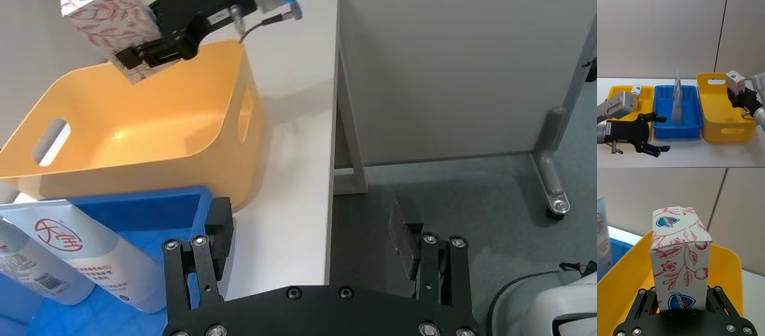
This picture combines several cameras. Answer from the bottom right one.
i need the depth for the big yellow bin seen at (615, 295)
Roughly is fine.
About 26 centimetres.
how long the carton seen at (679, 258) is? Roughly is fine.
About 8 centimetres.
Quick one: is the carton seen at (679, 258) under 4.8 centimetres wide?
Yes.
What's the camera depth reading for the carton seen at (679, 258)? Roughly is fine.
About 10 centimetres.
